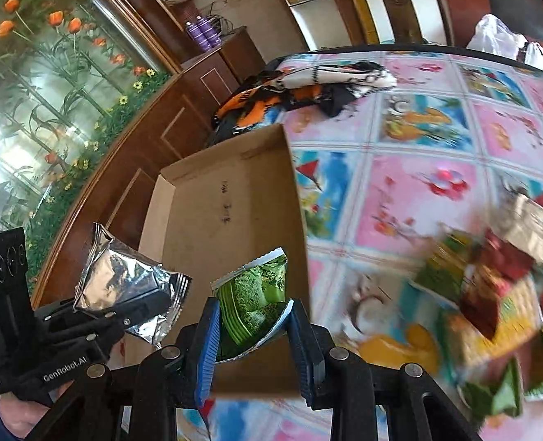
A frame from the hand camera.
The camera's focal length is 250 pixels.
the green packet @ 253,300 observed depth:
113 millimeters.
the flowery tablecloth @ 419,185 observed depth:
231 millimeters.
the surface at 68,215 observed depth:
705 millimeters.
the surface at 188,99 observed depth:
1180 millimeters.
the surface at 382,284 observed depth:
197 millimeters.
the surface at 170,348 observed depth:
73 millimeters.
